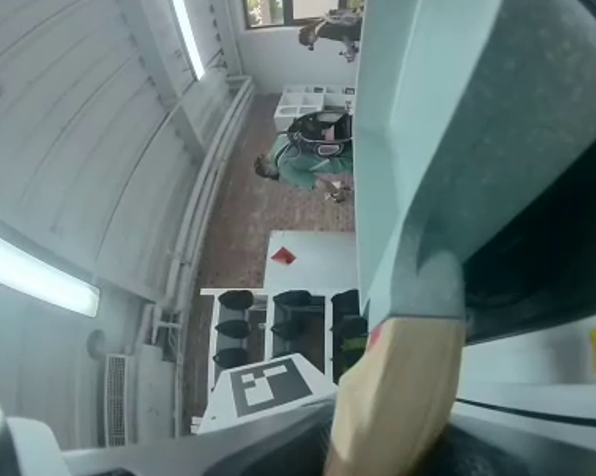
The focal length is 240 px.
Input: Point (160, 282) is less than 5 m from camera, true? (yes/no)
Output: Yes.
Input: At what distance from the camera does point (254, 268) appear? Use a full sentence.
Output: The camera sees point (254, 268) at a depth of 2.75 m.
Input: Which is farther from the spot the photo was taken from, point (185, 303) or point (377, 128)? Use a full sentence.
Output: Of the pair point (185, 303) and point (377, 128), the one farther out is point (185, 303).
